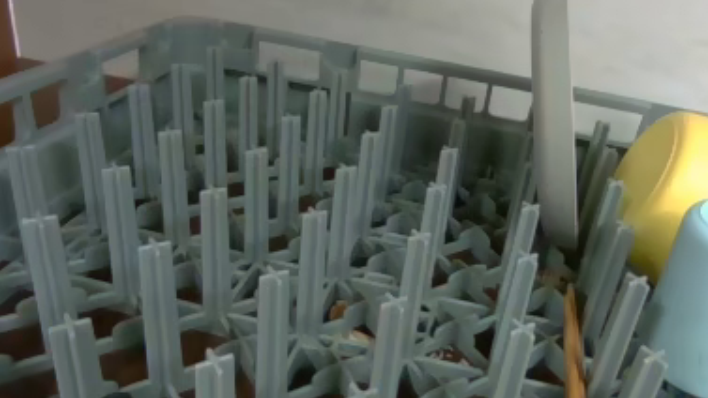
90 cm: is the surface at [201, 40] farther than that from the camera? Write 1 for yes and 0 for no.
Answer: 0
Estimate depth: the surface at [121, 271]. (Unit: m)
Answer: 0.358 m
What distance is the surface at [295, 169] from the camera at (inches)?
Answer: 17.2 in
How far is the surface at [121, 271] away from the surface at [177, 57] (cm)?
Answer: 26.4 cm
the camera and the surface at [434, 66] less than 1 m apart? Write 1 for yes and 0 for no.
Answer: 1
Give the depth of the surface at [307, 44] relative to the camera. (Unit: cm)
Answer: 55.3 cm
